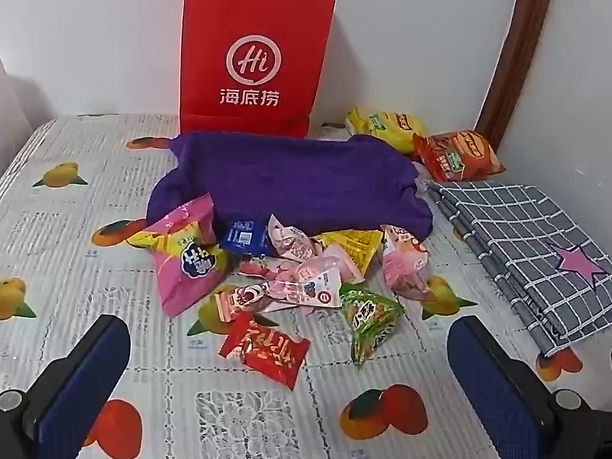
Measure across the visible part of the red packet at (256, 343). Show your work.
Actual size ≈ 6.9 cm
Opposite edges: (230, 331), (300, 364)
Apparent size = √((300 − 230)² + (364 − 331)²) = 77 px
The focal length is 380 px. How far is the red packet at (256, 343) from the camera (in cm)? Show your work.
Depth = focal length × actual size / apparent size = 380 × 6.9 / 77 = 34.1 cm
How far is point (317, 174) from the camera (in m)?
0.596
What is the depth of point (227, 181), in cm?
54.3
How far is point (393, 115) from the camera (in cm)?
73.5
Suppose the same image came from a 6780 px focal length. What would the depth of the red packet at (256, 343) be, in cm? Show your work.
Depth = focal length × actual size / apparent size = 6780 × 6.9 / 77 = 607.6 cm
